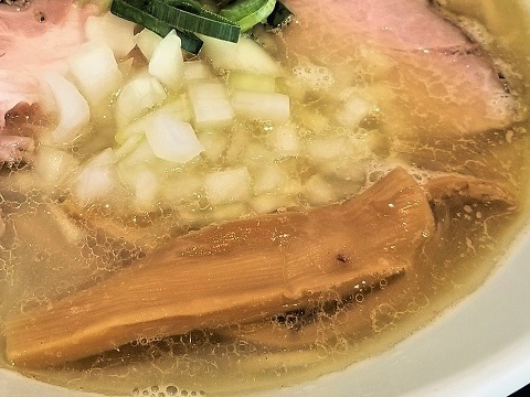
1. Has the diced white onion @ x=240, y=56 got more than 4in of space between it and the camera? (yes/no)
Yes
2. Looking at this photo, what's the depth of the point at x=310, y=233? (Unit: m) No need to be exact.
0.17m
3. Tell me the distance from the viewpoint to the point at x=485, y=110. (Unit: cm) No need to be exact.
19cm
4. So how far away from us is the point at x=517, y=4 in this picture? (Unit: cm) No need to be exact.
21cm
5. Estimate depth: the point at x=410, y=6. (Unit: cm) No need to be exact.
21cm
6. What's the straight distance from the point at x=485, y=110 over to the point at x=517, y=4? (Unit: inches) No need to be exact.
1in
